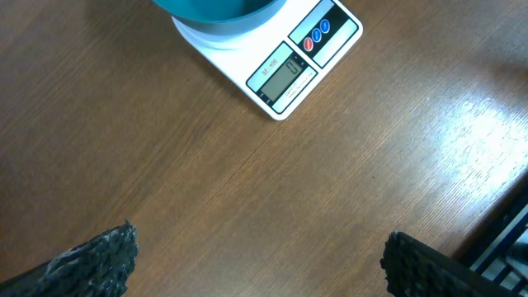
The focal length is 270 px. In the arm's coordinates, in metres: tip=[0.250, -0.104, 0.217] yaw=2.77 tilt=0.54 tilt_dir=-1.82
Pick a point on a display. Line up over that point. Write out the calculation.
Display: pixel (290, 70)
Going straight down, the gripper lands at: (276, 192)
Gap right in the image ≈ 0.015 m
Gap up in the image ≈ 0.142 m
Image right, in the arm's axes = (cos(yaw), sin(yaw)) = (cos(2.77), sin(2.77)) = (-0.932, 0.363)
Image up, in the arm's axes = (-sin(yaw), cos(yaw)) = (-0.363, -0.932)
Move = gap right × image right + gap up × image up = 0.015 × (-0.932, 0.363) + 0.142 × (-0.363, -0.932) = (-0.066, -0.127) m
Target = tip + move = (0.250, -0.104) + (-0.066, -0.127) = (0.184, -0.231) m
Length of the move = √((-0.066)² + (-0.127)²) = 0.143 m
Lined up to begin with (within 0.02 m)? 0.143 ≥ 0.02, so no
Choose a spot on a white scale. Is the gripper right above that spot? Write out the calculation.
White scale: pixel (277, 58)
Going straight down, the gripper lands at: (276, 192)
Gap right in the image ≈ 0.000 m
Gap up in the image ≈ 0.155 m
Image right, in the arm's axes = (cos(yaw), sin(yaw)) = (cos(2.77), sin(2.77)) = (-0.932, 0.363)
Image up, in the arm's axes = (-sin(yaw), cos(yaw)) = (-0.363, -0.932)
Move = gap right × image right + gap up × image up = 0.000 × (-0.932, 0.363) + 0.155 × (-0.363, -0.932) = (-0.056, -0.144) m
Target = tip + move = (0.250, -0.104) + (-0.056, -0.144) = (0.194, -0.248) m
Length of the move = √((-0.056)² + (-0.144)²) = 0.155 m
Lined up (within 0.02 m)? 0.155 ≥ 0.02, so no
